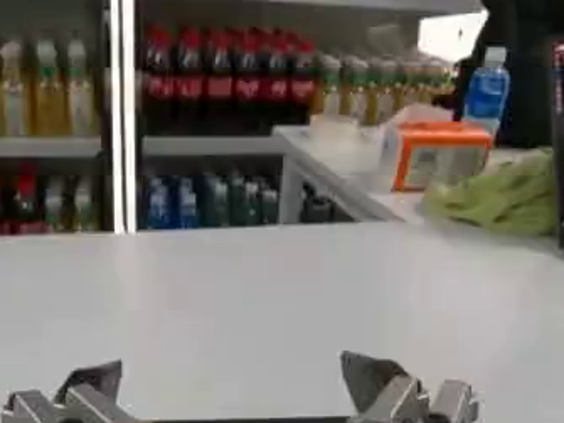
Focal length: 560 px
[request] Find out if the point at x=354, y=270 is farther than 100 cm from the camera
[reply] No
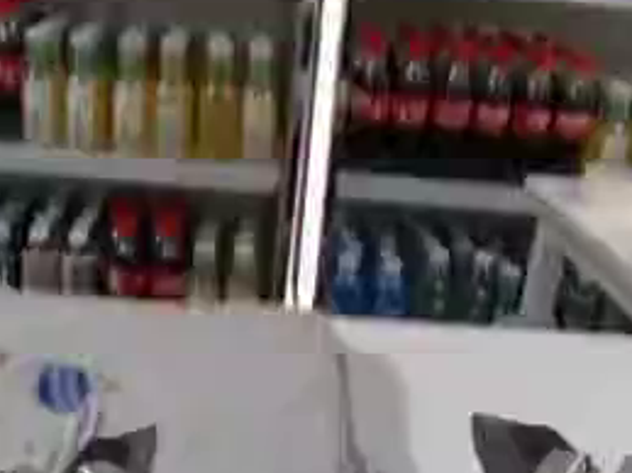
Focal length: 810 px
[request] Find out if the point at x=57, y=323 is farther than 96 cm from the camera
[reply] No
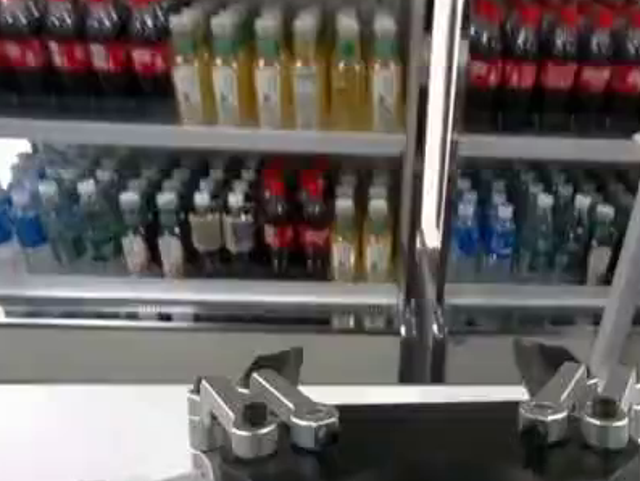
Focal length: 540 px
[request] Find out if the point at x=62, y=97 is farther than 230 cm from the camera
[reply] No
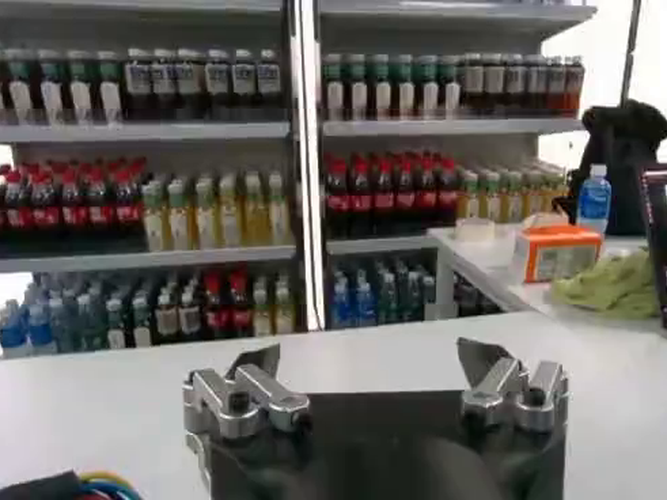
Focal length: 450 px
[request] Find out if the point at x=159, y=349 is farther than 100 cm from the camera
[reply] No
